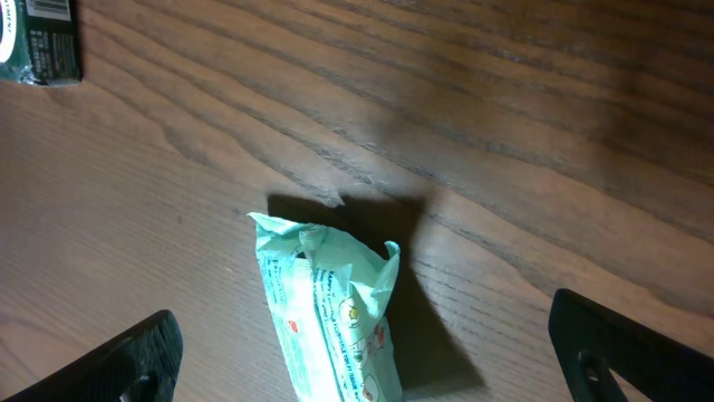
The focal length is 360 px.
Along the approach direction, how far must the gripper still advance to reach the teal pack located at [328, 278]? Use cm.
4

